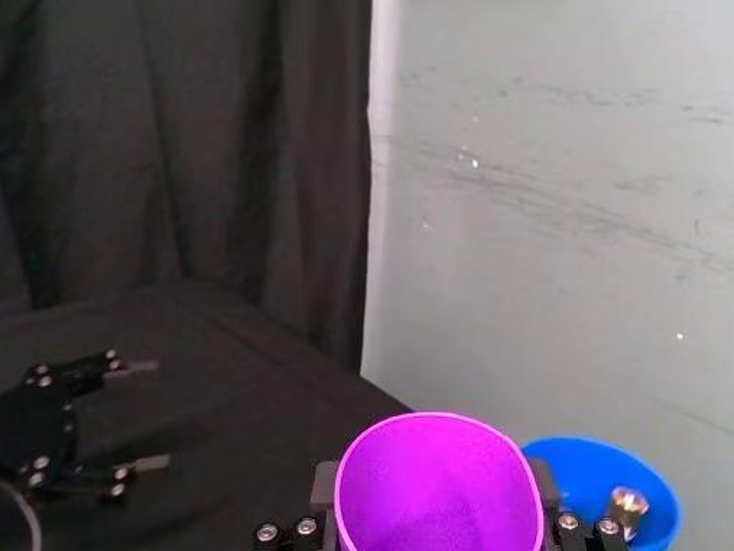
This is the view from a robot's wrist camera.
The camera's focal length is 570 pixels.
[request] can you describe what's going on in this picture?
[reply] a gripper at the bottom of the view is holding a bright purple-pink cup, with a blue cup behind it to the right that has something shiny inside. another black robot gripper sits off to the left over a dark cloth surface. behind it all there's a dark curtain on the left and a scuffed pale grey wall on the right.
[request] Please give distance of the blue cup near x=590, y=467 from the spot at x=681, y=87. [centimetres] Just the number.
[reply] 49.5
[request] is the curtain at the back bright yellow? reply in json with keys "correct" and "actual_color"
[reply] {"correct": false, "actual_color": "black"}
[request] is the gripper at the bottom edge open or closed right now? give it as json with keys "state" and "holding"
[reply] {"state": "partly open, closed around an object", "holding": "purple-pink cup"}
